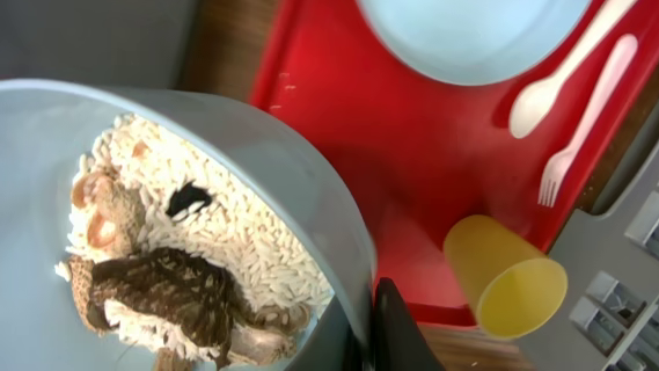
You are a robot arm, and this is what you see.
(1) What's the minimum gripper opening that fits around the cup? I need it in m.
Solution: ~0.067 m
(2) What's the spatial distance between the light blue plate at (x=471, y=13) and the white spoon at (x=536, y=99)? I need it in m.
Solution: ~0.087 m
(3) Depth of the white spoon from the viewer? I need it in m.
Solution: ~0.296 m
